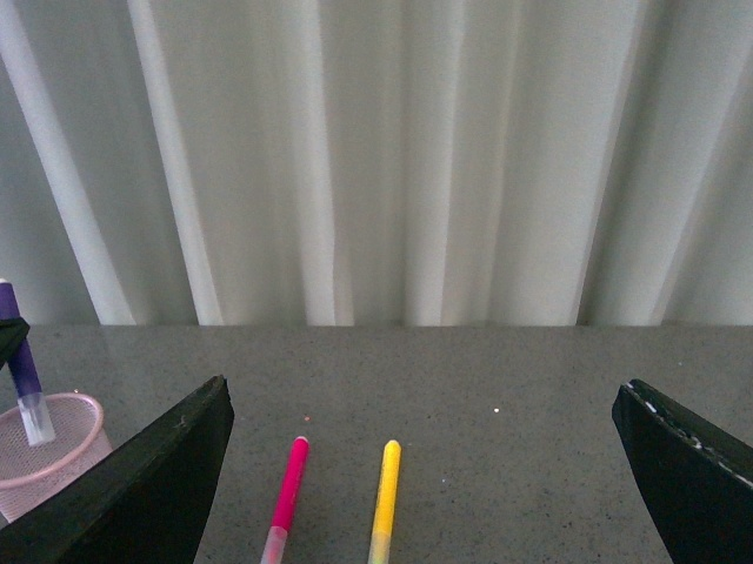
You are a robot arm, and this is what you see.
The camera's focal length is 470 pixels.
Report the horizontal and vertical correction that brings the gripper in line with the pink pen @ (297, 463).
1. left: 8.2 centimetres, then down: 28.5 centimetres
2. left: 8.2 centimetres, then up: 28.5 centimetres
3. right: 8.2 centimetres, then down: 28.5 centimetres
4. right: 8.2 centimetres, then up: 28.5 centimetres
1.
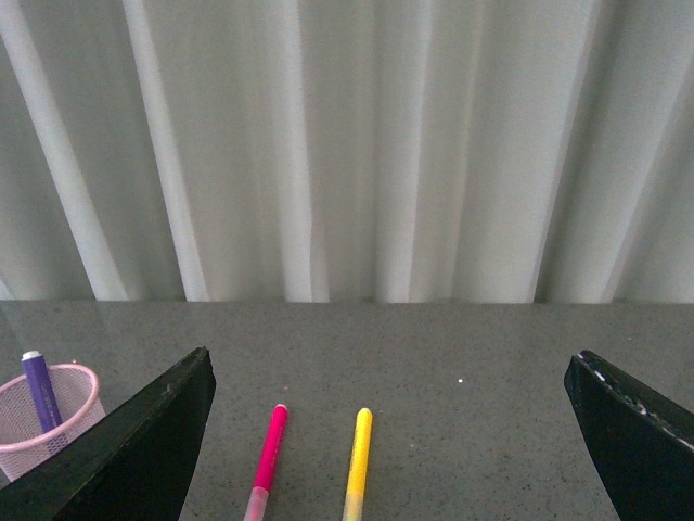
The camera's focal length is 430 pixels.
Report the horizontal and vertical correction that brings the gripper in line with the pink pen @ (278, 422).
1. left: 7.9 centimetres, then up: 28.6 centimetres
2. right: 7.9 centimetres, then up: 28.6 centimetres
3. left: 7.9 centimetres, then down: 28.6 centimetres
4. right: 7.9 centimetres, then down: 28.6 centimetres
3.
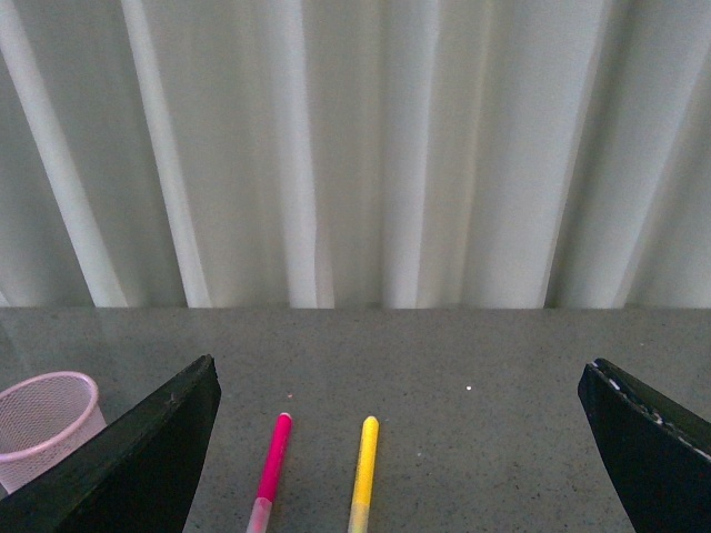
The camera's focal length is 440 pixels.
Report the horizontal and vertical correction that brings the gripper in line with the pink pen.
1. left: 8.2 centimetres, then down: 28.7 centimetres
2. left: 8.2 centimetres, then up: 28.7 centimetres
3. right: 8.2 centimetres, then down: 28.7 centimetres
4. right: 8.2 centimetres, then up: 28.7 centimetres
1.
